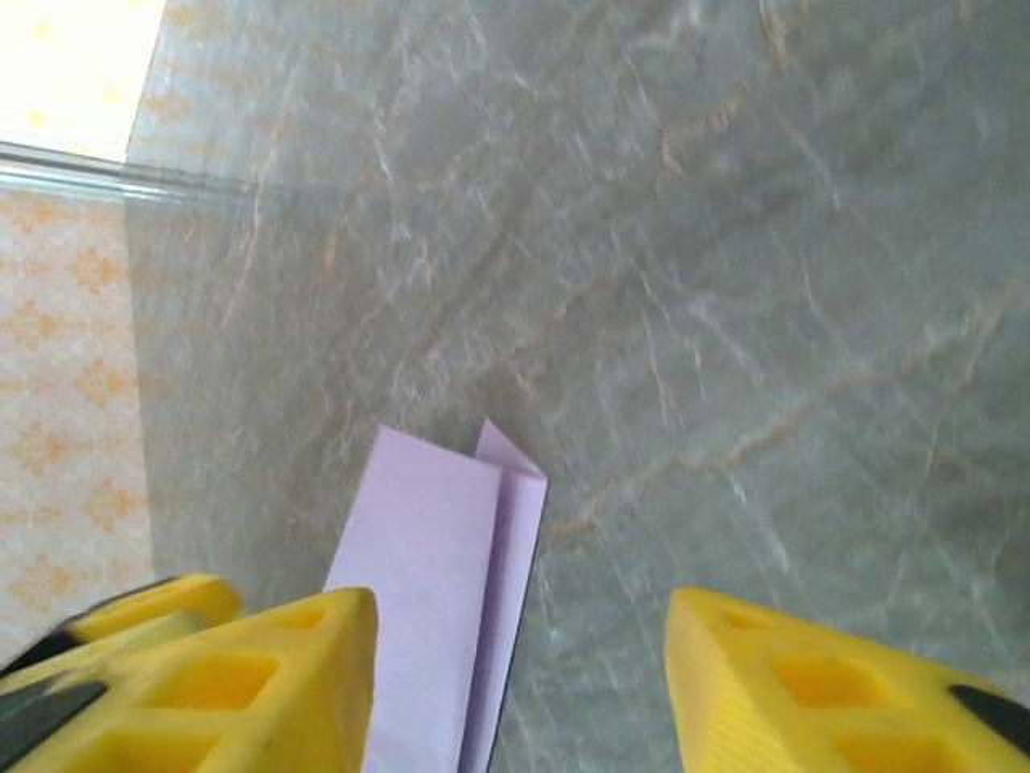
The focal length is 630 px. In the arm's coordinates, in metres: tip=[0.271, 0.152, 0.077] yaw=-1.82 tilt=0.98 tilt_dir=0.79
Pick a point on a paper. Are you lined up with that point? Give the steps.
Paper: pixel (473, 556)
Going straight down, the gripper lands at: (757, 544)
Error right in the image ≈ -0.093 m
Error up in the image ≈ -0.021 m
Image right, in the arm's axes = (cos(yaw), sin(yaw)) = (cos(-1.82), sin(-1.82)) = (-0.247, -0.969)
Image up, in the arm's axes = (-sin(yaw), cos(yaw)) = (0.969, -0.247)
Move = error right × image right + error up × image up = -0.093 × (-0.247, -0.969) + (-0.021) × (0.969, -0.247) = (0.003, 0.095) m
Goal = tip + move = (0.271, 0.152) + (0.003, 0.095) = (0.274, 0.247) m
Distance to move = √(0.003² + 0.095²) = 0.095 m
Lined up (within 0.02 m)? 0.095 ≥ 0.02, so no
